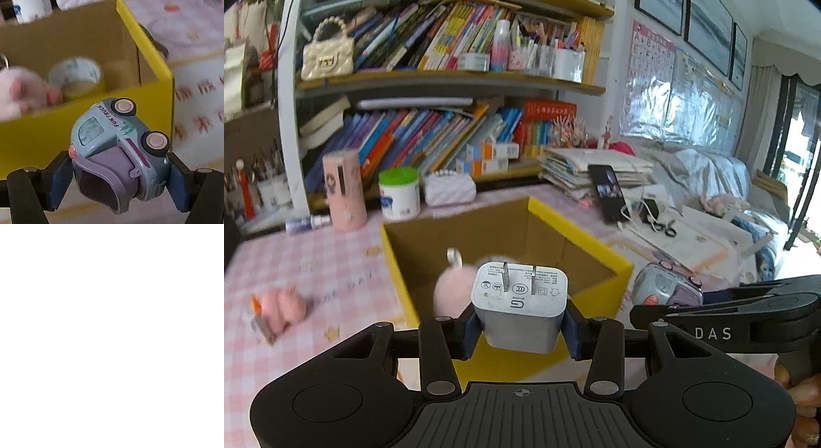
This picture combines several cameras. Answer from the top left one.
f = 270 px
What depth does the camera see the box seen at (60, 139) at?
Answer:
0.261 metres
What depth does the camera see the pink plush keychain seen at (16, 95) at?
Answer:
0.293 metres
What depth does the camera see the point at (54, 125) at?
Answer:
0.245 metres
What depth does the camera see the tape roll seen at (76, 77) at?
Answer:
0.435 metres
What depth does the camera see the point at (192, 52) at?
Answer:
0.465 metres
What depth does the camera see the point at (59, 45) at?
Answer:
0.422 metres
